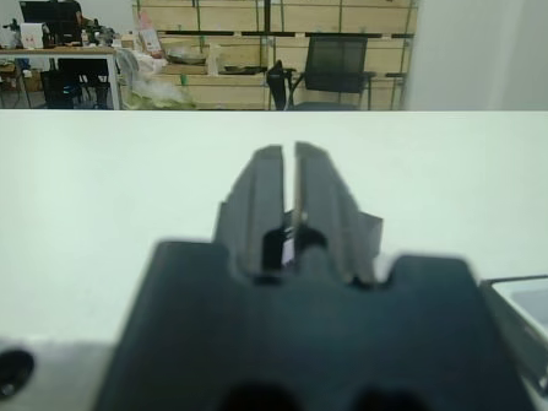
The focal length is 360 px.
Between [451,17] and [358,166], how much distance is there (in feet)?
8.036

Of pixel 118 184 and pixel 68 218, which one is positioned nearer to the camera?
pixel 68 218

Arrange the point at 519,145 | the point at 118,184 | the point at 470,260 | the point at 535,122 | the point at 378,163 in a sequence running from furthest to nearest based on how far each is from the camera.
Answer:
the point at 535,122 → the point at 519,145 → the point at 378,163 → the point at 118,184 → the point at 470,260

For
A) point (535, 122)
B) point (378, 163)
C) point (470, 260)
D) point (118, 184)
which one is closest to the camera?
point (470, 260)

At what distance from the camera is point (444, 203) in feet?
1.014

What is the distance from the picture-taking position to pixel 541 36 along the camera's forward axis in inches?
88.42

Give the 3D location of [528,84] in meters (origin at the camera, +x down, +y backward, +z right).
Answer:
(-0.839, -2.386, 1.765)

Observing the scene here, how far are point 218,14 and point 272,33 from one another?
0.424 meters

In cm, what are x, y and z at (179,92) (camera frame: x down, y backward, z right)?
(-78.3, -248.2, -65.4)

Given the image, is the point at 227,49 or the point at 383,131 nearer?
the point at 383,131

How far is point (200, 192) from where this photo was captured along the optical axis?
33.5cm

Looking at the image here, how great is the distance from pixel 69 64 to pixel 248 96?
1505mm

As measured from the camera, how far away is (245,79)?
252.4cm

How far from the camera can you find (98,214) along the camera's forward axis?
29.9 centimetres

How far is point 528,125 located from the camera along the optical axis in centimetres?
56.1

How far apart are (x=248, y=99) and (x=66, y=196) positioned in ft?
7.631

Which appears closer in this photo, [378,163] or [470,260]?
[470,260]

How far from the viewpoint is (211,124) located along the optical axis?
57.9cm

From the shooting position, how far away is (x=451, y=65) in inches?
93.52

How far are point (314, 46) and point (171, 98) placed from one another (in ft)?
3.410

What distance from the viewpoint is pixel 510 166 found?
39.3 cm

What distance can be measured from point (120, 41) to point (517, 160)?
2842mm

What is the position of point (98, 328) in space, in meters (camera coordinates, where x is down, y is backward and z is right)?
(0.060, -0.186, -0.086)
